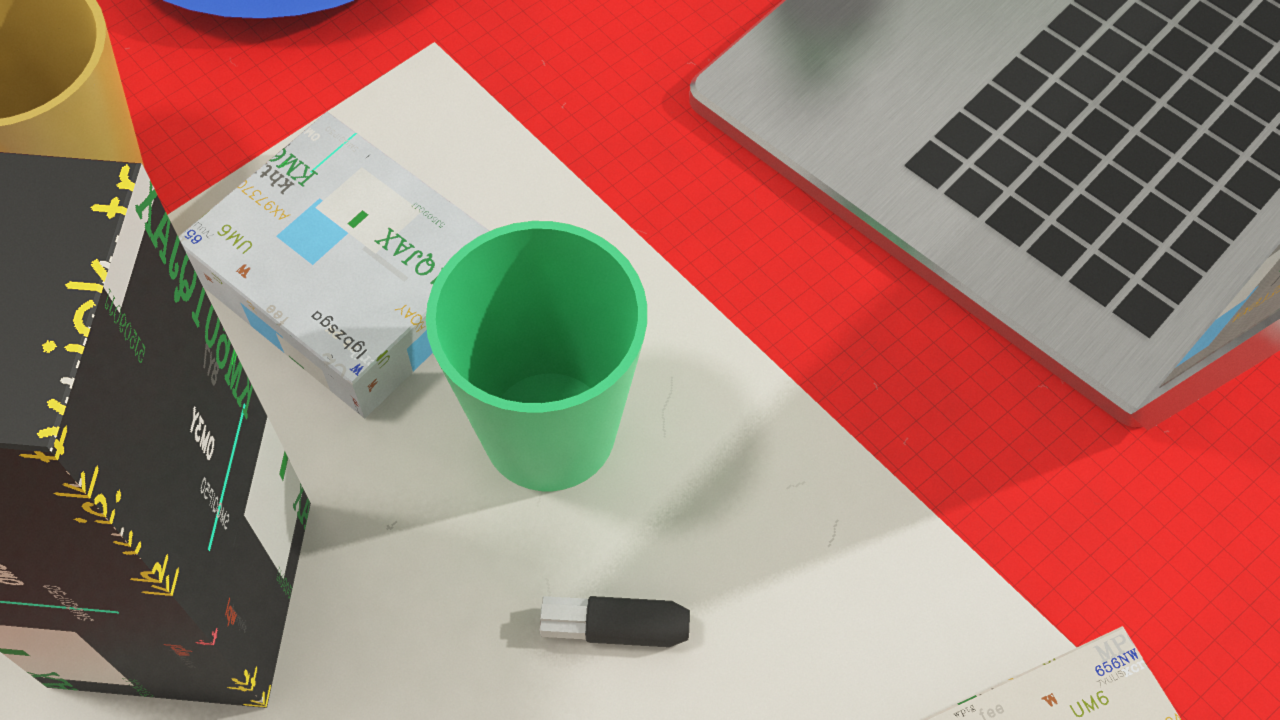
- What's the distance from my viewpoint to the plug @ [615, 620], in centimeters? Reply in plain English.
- That's 46.0 centimeters.
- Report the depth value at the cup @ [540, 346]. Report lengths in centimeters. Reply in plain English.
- About 49.8 centimeters from the camera.
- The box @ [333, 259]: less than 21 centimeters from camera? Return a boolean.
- False
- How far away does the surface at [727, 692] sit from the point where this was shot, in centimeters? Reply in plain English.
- 46.2 centimeters from the camera.
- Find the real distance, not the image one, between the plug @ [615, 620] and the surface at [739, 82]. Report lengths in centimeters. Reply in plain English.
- Close to 22.6 centimeters.
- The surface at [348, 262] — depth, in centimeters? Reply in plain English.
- Roughly 50.5 centimeters.
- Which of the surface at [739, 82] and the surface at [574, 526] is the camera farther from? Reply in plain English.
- the surface at [739, 82]
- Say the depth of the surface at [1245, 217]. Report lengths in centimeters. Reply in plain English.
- I'd estimate 53.7 centimeters.
